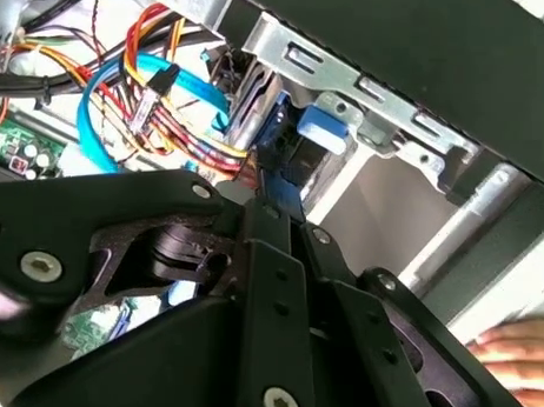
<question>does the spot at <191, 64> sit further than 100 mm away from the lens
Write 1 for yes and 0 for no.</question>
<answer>1</answer>
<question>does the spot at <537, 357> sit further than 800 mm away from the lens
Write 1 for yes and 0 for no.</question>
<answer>0</answer>
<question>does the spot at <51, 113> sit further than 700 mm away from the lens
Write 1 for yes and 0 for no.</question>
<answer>0</answer>
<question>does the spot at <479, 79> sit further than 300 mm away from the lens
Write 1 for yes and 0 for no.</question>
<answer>0</answer>
